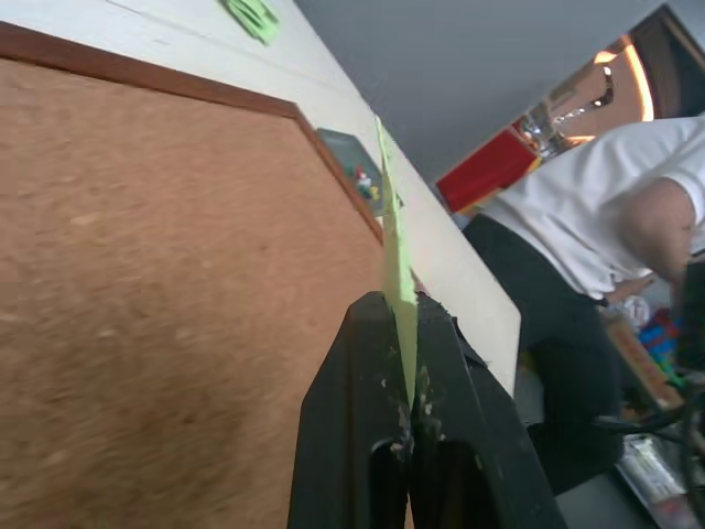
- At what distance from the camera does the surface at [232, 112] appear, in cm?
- roughly 27.1 centimetres
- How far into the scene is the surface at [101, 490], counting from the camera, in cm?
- roughly 10.5 centimetres
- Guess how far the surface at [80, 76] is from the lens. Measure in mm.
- roughly 184 millimetres
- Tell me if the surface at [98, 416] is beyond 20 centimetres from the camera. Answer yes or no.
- no
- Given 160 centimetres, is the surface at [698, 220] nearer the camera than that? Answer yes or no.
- yes
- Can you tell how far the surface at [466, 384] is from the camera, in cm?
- roughly 6.4 centimetres
